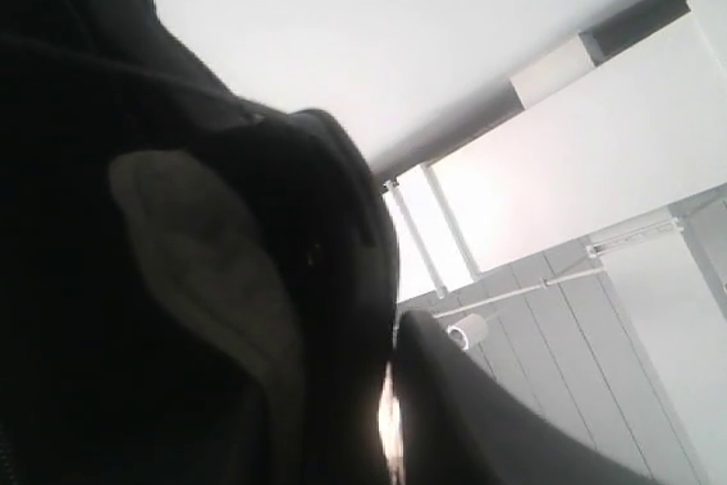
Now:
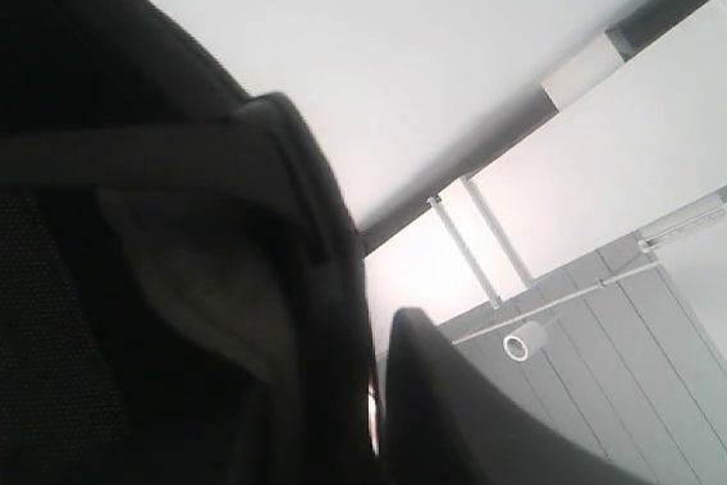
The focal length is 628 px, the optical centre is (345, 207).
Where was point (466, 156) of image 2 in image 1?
[425, 145]
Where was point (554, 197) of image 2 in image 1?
[510, 194]
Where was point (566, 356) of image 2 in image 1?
[501, 350]
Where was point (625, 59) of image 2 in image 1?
[596, 64]
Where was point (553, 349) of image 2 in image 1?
[490, 344]
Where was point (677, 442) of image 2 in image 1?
[597, 442]
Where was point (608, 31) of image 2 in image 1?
[581, 34]
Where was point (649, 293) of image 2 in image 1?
[588, 297]
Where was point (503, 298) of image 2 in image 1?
[449, 289]
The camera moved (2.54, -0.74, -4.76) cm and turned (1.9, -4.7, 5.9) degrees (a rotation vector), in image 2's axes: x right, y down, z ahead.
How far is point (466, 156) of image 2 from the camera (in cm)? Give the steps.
In image 1: (425, 145)
Lens distortion: small
Without the rotation = (425, 145) rotated by (-1.9, 4.7, -5.9) degrees = (472, 155)
Shift in x = 472 - 466 = 6 px, too small to triangulate
Estimated depth ≈ 261.6 cm
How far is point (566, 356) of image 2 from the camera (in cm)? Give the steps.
In image 1: (501, 350)
Lens distortion: small
Without the rotation = (501, 350) rotated by (-1.9, 4.7, -5.9) degrees = (574, 356)
Shift in x = 574 - 566 = 8 px, too small to triangulate
Estimated depth ≈ 296.1 cm
